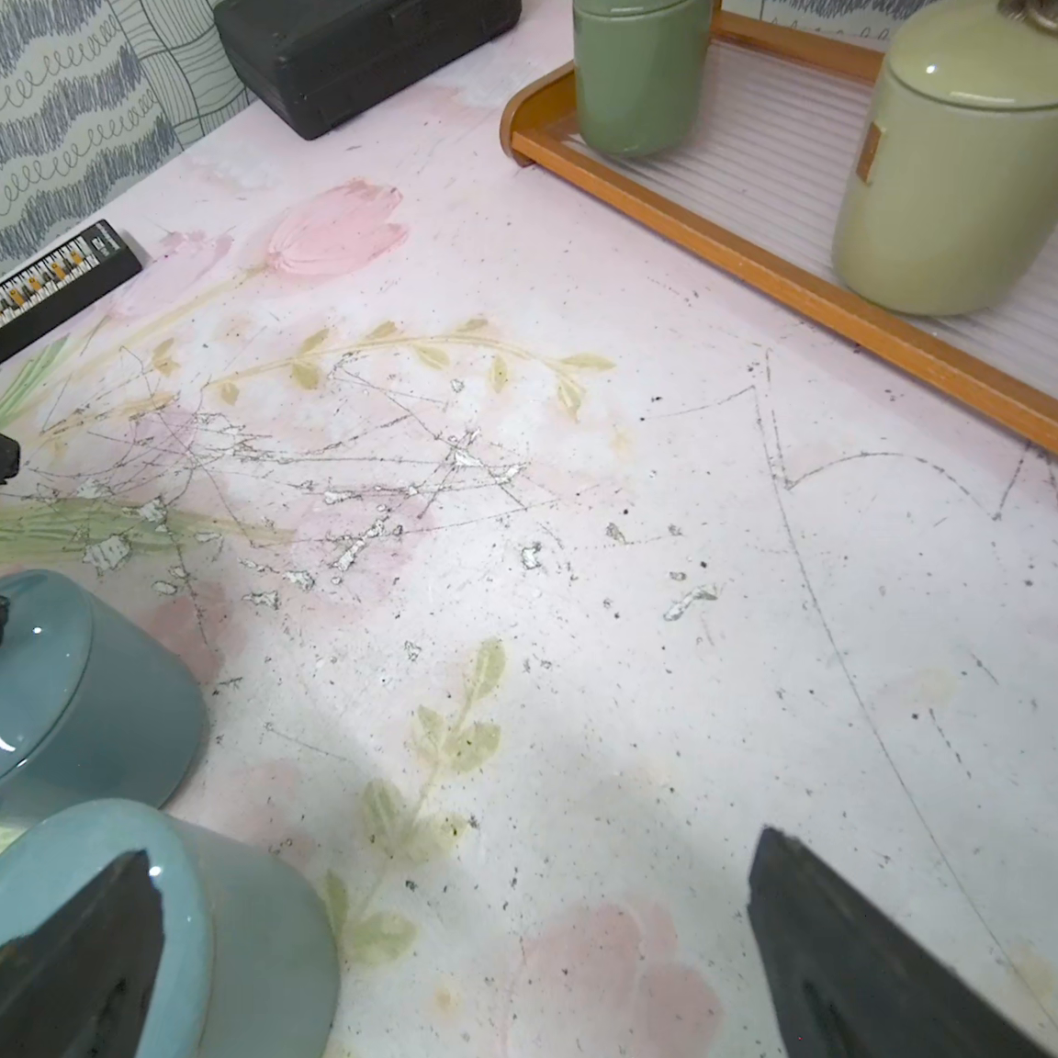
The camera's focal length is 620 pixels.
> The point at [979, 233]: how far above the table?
5.5 centimeters.
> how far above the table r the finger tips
13.0 centimeters.
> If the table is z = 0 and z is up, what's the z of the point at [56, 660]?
8.0 centimeters.
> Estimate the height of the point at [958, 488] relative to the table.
0.0 centimeters.
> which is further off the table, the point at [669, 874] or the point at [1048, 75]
The point at [1048, 75].
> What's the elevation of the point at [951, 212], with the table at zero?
6.2 centimeters.
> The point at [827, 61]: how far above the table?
2.1 centimeters.
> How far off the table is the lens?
23.5 centimeters.
